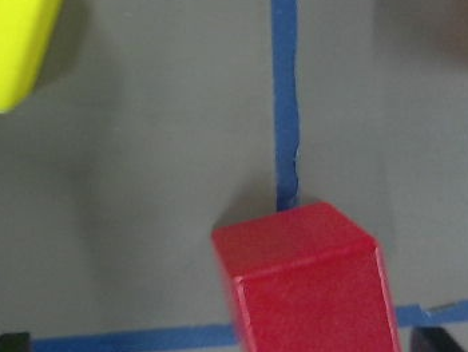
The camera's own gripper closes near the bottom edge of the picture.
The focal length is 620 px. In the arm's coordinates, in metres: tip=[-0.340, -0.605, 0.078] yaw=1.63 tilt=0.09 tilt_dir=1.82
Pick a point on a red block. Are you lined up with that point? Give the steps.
Red block: pixel (305, 276)
Going straight down, the gripper lands at: (182, 249)
Gap right in the picture ≈ 0.033 m
Gap up in the picture ≈ 0.005 m, ignoring height (the point only appears below the landing spot because of the viewpoint)
Picture right, in the arm's axes = (cos(yaw), sin(yaw)) = (cos(1.63), sin(1.63)) = (-0.059, 0.998)
Picture up, in the arm's axes = (-sin(yaw), cos(yaw)) = (-0.998, -0.059)
Move = gap right × picture right + gap up × picture up = 0.033 × (-0.059, 0.998) + 0.005 × (-0.998, -0.059) = (-0.007, 0.033) m
New position = tip + move = (-0.340, -0.605) + (-0.007, 0.033) = (-0.347, -0.572) m
Length of the move = √((-0.007)² + 0.033²) = 0.034 m
Lined up (within 0.02 m)? 0.034 ≥ 0.02, so no
